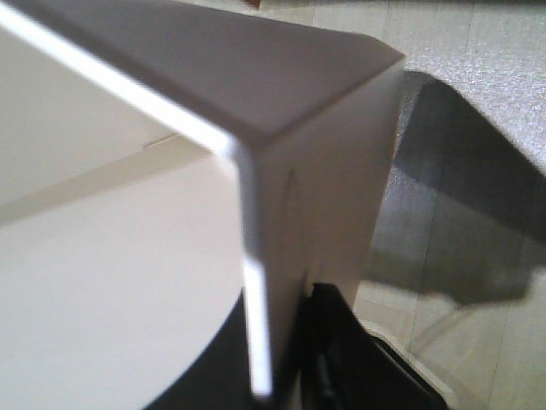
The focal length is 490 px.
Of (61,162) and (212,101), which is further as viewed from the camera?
(61,162)

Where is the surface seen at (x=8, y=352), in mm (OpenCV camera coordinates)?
(-141, 79, 269)

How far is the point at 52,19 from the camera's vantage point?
0.099 meters

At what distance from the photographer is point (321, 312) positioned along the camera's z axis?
0.335ft

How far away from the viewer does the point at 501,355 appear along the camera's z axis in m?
0.738

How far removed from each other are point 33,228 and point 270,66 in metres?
0.307

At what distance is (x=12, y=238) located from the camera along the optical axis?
37.1cm

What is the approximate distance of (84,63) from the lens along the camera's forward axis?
0.302ft

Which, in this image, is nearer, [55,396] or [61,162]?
[55,396]

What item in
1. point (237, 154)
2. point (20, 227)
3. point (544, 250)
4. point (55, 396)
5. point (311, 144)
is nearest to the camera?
point (237, 154)

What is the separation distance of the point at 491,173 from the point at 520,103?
0.105m

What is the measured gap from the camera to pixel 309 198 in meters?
0.129

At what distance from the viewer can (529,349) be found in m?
0.703

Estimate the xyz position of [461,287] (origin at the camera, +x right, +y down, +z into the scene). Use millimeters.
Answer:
(297, 129, 768)

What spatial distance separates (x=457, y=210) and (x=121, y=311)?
569mm

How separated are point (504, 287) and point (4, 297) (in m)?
0.674

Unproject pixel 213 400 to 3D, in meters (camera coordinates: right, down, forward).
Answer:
(-0.009, 0.029, 0.073)

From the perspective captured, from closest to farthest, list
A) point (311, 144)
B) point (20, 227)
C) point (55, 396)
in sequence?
point (311, 144)
point (55, 396)
point (20, 227)

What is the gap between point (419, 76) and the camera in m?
0.748

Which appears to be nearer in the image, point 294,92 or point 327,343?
point 327,343

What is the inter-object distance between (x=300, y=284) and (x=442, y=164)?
0.666m

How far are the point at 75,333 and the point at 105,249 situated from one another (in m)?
0.082

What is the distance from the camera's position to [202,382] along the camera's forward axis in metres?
0.078
